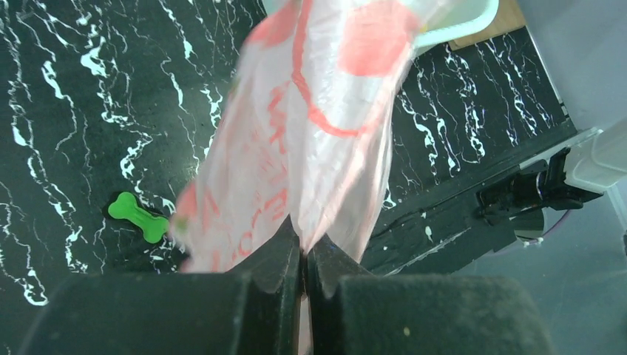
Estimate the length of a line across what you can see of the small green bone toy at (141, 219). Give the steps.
Actual size ≈ 7.2 cm
Edge pixels: (115, 200), (162, 234)
Apparent size = √((162 - 115)² + (234 - 200)²) = 58 px
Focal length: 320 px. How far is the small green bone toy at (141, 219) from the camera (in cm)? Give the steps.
Distance = focal length · actual size / apparent size = 320 · 7.2 / 58 = 39.7 cm
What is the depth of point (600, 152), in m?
0.423
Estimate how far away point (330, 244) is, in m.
0.101
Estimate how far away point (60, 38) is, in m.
0.420
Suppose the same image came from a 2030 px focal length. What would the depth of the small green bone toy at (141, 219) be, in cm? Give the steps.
Distance = focal length · actual size / apparent size = 2030 · 7.2 / 58 = 252.0 cm
